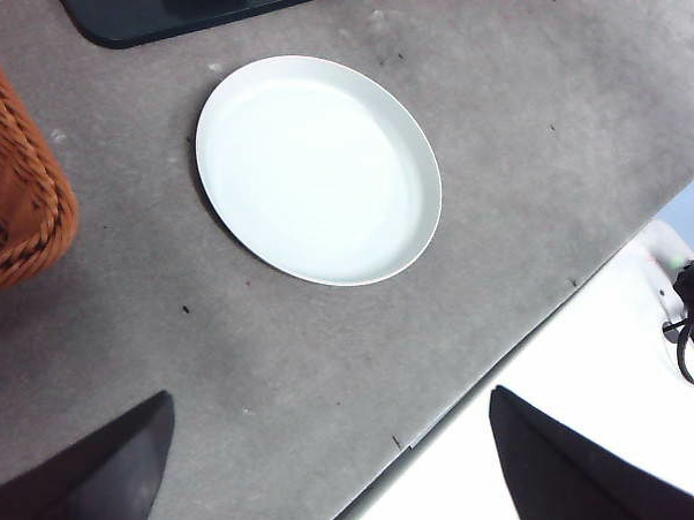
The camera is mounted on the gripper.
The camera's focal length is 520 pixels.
(1) Determine whether the plate at (316, 167) is within 14 centimetres of the end-effector fingertips.
Solution: No.
